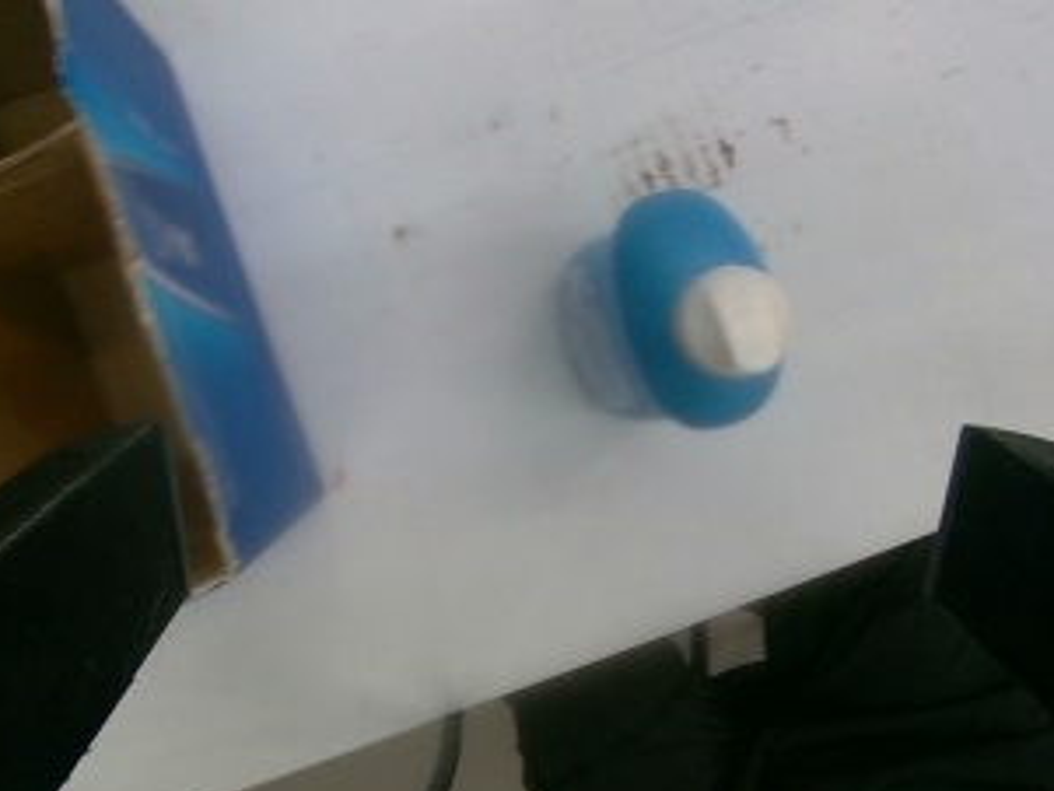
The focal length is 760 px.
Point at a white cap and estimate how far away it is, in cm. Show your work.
Location: (733, 306)
Edges: (677, 322), (789, 322)
Size in pixels = 789 − 677 = 112 px
Actual size ≈ 3.2 cm
Depth = focal length × actual size / size in pixels = 760 × 3.2 / 112 = 21.7 cm
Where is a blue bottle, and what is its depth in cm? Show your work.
Location: (674, 295)
Edges: (615, 233), (736, 421)
Size in pixels = √((736 − 615)² + (421 − 233)²) = 224 px
Actual size ≈ 7.5 cm
Depth = focal length × actual size / size in pixels = 760 × 7.5 / 224 = 25.4 cm
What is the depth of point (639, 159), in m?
0.406
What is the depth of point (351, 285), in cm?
40.6
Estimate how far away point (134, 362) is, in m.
0.400
